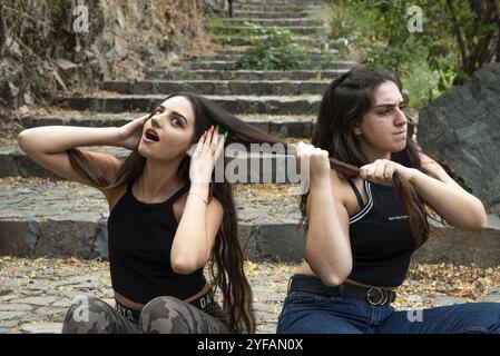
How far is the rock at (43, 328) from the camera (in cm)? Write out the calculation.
Edge pixels: (20, 327), (62, 327)
Physical size ≈ 19.1 cm
Size in the image = 62 - 20 = 42 px
Focal length ≈ 790 px
Depth = focal length · physical size / size in the image = 790 · 19.1 / 42 = 359.3 cm
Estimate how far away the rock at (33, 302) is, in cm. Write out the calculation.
Edge pixels: (10, 302), (55, 301)
Physical size ≈ 23.3 cm
Size in the image = √((55 - 10)² + (302 - 301)²) = 45 px
Depth = focal length · physical size / size in the image = 790 · 23.3 / 45 = 409.0 cm
